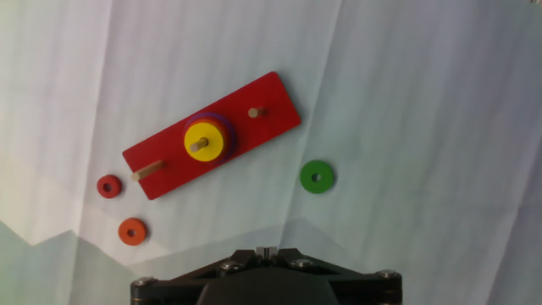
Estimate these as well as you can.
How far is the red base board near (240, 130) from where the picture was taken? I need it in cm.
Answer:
38
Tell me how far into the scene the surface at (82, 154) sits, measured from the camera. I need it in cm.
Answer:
41
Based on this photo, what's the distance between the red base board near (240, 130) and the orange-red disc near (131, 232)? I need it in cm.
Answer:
17
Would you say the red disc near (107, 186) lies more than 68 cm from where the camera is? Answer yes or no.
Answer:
no
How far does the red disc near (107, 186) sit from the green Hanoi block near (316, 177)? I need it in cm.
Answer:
22
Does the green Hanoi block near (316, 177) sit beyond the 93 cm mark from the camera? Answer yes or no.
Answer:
no
